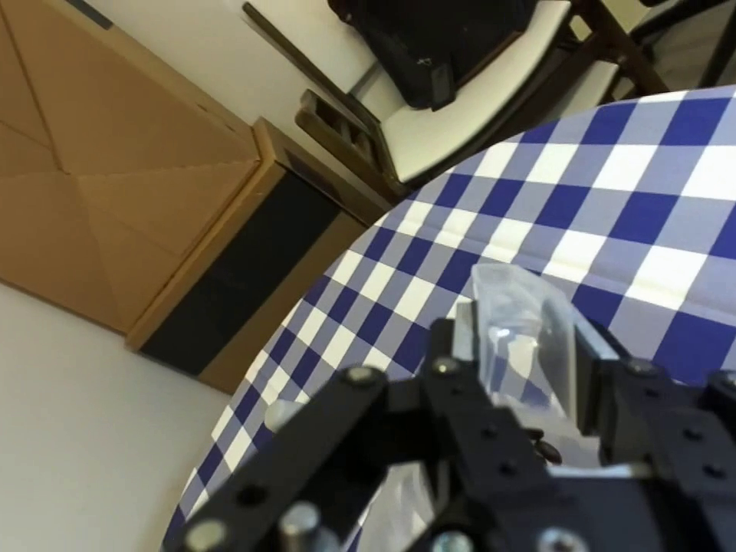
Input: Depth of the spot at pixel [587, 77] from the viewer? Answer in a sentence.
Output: The spot at pixel [587, 77] sits about 41.2 inches away.
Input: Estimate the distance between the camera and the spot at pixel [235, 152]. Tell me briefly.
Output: Depth: 46.7 inches.
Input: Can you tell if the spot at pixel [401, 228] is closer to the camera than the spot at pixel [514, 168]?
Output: no
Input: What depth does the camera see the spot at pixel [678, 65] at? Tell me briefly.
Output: Somewhere near 55.8 inches.
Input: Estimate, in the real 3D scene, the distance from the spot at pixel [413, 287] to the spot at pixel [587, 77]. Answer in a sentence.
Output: It comes to 27.3 inches.
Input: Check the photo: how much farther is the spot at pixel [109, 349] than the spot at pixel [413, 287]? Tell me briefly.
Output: Approximately 28.3 inches.
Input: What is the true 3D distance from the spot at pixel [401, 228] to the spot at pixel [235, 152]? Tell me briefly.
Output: Around 24.2 inches, point to point.
